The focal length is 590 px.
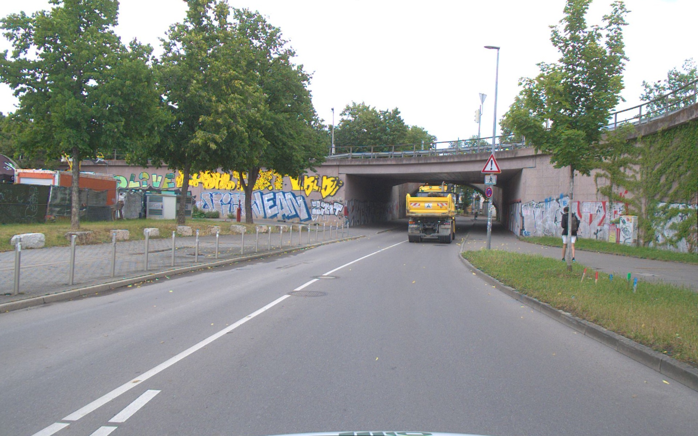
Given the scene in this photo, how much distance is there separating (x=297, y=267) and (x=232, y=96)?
1335cm

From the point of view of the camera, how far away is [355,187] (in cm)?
5474

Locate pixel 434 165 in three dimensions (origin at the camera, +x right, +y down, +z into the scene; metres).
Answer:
(6.14, -3.59, 45.34)

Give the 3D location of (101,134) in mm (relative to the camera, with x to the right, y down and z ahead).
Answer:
(-9636, -2905, 22331)

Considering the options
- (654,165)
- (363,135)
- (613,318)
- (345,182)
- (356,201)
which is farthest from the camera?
(363,135)

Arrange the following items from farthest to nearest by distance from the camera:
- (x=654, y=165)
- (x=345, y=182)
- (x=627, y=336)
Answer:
(x=345, y=182) → (x=654, y=165) → (x=627, y=336)

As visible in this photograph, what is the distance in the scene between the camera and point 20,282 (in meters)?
11.5

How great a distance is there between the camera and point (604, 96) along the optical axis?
1346 centimetres

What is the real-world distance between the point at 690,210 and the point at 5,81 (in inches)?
1079

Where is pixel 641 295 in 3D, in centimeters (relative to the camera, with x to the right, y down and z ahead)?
(472, 127, 964)

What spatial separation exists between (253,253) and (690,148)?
1831 cm

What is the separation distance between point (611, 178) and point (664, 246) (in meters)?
5.64

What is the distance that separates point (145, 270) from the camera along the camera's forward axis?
556 inches

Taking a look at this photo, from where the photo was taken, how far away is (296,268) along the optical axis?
671 inches

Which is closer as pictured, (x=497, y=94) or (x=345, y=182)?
(x=497, y=94)

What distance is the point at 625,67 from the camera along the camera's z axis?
13814 mm

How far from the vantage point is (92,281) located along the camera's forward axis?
38.6 feet

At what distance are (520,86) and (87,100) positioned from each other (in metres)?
16.5

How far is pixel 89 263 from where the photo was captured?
51.6 ft

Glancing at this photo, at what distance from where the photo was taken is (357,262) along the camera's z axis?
64.3ft

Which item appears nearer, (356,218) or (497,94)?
(497,94)

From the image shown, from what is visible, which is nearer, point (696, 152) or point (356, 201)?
point (696, 152)

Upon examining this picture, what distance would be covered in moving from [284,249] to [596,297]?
16266 mm
